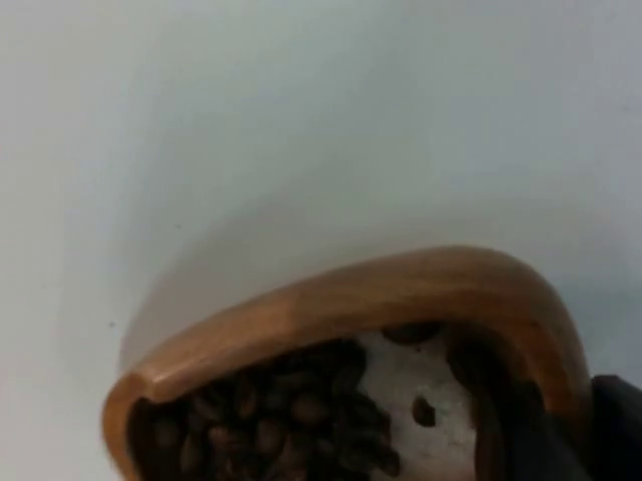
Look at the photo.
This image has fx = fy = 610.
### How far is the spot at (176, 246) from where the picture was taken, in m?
0.131 m

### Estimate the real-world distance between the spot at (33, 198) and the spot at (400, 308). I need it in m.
0.081 m

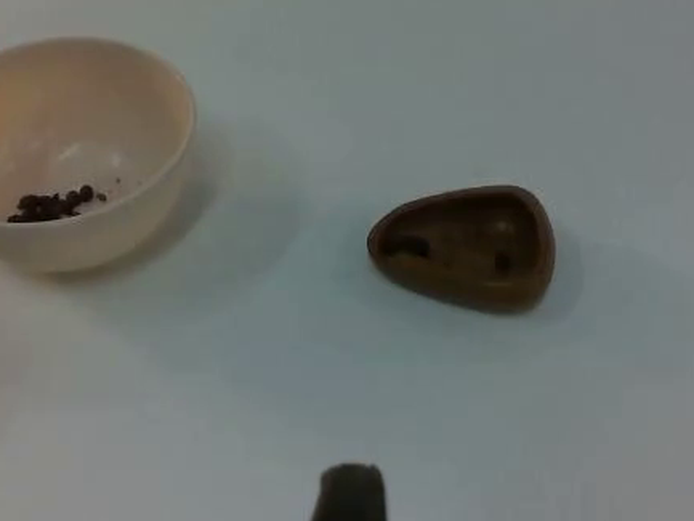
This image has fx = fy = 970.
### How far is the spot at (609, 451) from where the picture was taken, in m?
0.442 m

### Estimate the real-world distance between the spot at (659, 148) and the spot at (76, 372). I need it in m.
0.349 m

